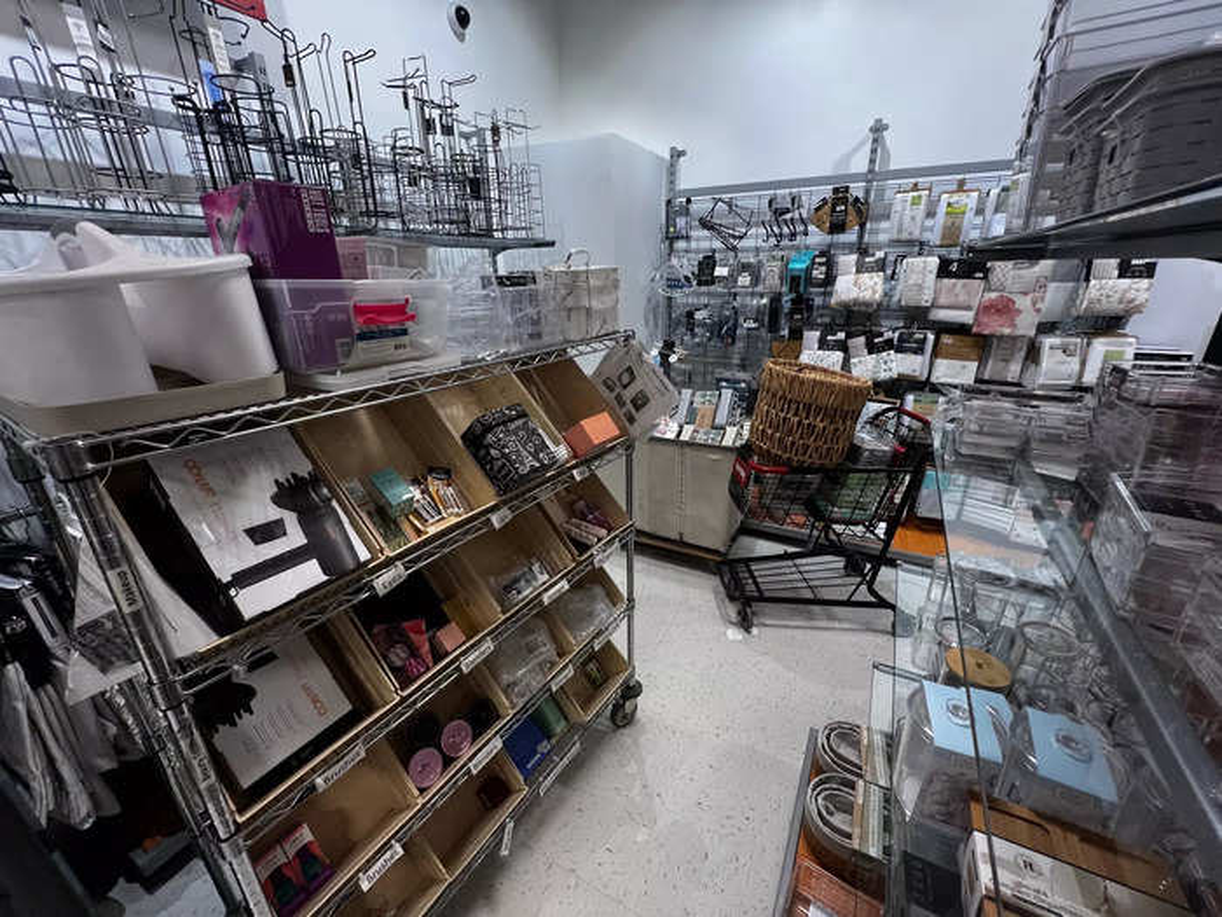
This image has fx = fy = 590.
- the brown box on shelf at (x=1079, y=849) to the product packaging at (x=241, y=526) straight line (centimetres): 104.8
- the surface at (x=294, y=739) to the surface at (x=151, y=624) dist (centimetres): 28.5
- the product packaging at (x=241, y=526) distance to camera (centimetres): 73.5
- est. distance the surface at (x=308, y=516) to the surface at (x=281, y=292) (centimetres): 28.9
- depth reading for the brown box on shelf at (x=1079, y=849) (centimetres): 65.8
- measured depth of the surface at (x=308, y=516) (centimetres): 78.9
